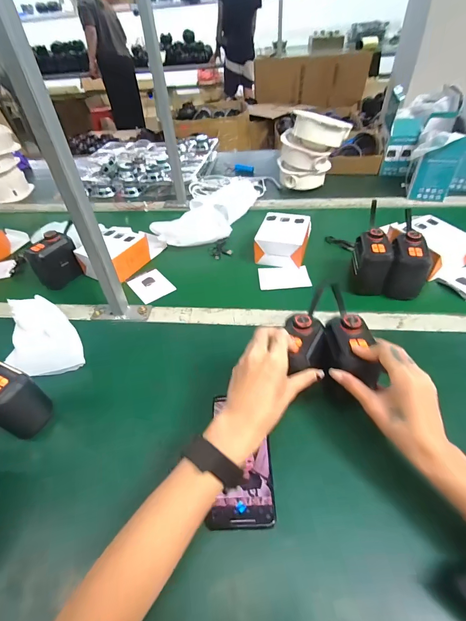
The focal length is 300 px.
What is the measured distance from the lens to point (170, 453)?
39.0 cm

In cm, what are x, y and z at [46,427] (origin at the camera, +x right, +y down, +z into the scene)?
(-25.9, 16.3, 42.3)

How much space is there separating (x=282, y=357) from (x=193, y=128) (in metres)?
1.86

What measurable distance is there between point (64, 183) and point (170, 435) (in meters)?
0.36

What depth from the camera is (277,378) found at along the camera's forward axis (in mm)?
309

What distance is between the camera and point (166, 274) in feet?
2.17

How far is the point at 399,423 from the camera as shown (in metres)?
0.30

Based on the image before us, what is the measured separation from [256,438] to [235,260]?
448mm

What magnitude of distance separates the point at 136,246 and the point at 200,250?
0.472ft

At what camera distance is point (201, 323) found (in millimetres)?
539

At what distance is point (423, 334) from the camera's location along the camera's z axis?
0.50m

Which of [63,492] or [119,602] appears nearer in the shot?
[119,602]

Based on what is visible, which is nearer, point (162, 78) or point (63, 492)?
point (63, 492)

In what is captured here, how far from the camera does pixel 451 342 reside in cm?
48.4

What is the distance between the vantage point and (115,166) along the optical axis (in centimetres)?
94.1

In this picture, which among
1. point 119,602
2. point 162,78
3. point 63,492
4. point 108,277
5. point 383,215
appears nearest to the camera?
point 119,602

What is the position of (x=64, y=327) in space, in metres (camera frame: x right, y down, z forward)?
(-0.299, 0.030, 0.540)

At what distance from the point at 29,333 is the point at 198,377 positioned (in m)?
0.30

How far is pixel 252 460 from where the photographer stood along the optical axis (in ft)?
1.18

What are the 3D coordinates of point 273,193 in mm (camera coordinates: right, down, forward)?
(132, -375, 979)

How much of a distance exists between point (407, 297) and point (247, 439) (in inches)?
16.35

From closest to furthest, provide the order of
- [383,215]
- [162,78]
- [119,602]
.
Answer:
[119,602] < [162,78] < [383,215]
